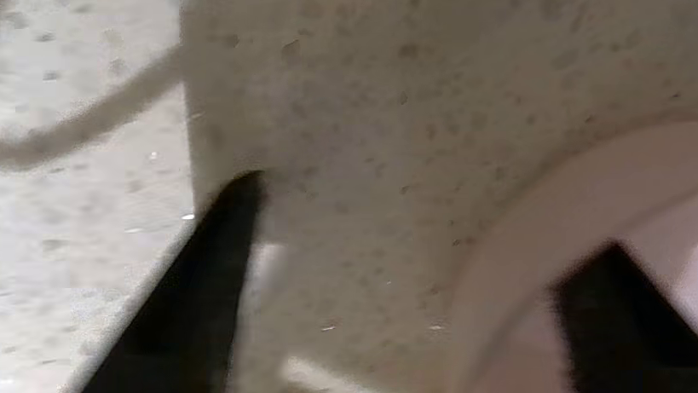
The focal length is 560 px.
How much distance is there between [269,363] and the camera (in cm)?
16.6

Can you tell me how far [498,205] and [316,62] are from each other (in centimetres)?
6.3

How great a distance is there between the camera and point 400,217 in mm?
153

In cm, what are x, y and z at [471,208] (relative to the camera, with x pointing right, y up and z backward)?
(3.4, -0.3, -15.4)

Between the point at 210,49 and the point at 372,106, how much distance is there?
0.132 ft

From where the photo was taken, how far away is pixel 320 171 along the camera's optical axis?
5.67 inches

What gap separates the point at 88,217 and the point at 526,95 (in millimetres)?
115

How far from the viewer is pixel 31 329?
5.89 inches

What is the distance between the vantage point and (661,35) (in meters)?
0.140

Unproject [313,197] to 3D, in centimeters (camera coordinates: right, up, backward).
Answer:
(-0.9, 0.0, -14.7)

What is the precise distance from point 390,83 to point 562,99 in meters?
0.045

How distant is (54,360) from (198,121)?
82 millimetres

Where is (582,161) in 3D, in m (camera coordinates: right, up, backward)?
(0.063, 0.009, -0.150)

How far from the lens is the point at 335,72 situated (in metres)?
0.134

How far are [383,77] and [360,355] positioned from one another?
0.085 m

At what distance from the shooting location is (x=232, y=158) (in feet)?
0.456

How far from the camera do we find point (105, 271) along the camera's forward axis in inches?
5.77

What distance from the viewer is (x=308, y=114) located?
0.137 m
